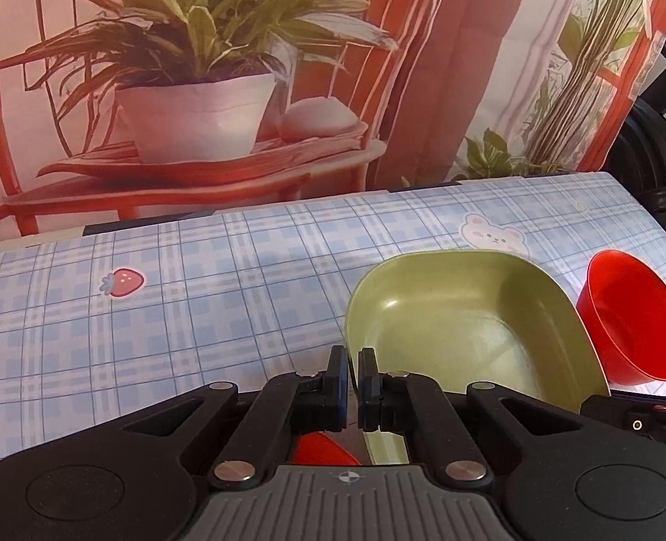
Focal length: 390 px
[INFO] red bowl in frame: Yes
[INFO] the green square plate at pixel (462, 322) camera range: 22 centimetres
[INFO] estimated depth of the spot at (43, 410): 17 centimetres
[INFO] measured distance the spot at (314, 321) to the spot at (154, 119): 22 centimetres
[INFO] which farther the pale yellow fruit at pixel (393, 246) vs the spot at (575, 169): No pale yellow fruit visible
